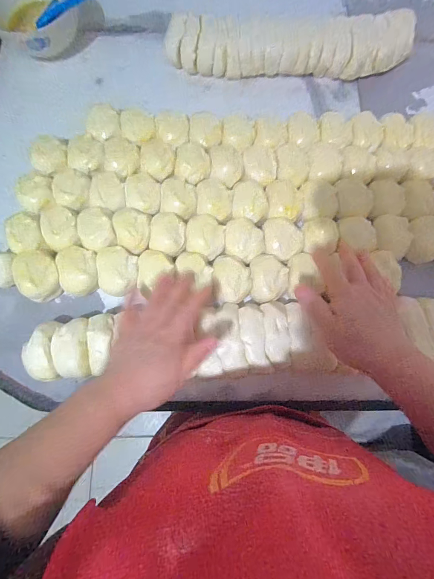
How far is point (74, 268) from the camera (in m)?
0.372
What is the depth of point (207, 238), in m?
0.377
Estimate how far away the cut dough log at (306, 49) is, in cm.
47.1
